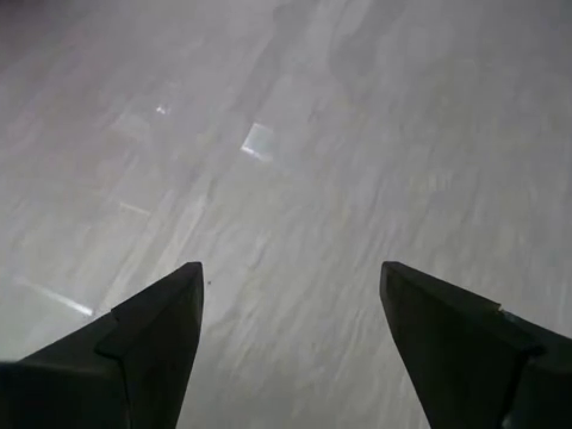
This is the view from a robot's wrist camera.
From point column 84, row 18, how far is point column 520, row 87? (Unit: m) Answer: 0.300 m.
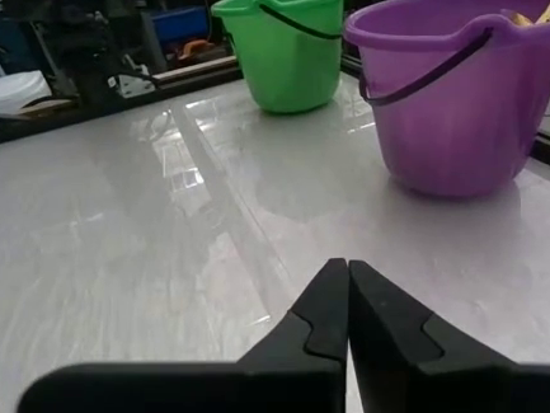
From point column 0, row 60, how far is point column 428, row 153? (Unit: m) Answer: 2.825 m.
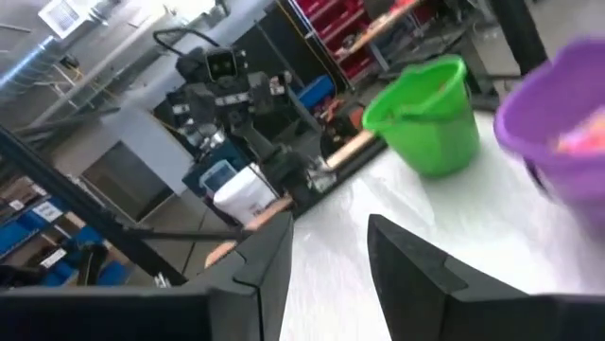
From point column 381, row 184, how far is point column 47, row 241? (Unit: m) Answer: 3.742 m.
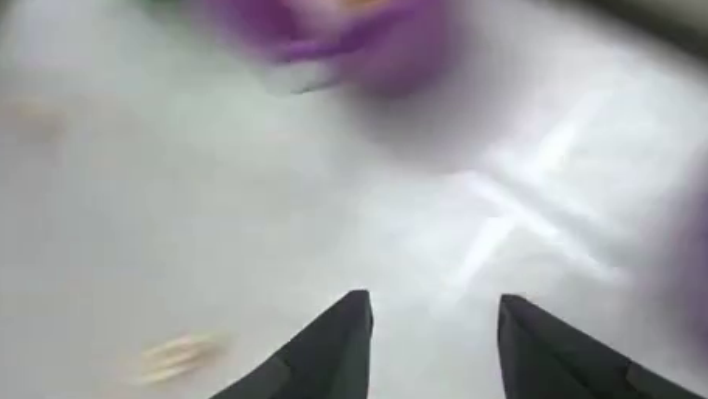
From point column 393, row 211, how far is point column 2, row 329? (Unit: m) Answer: 0.395 m.
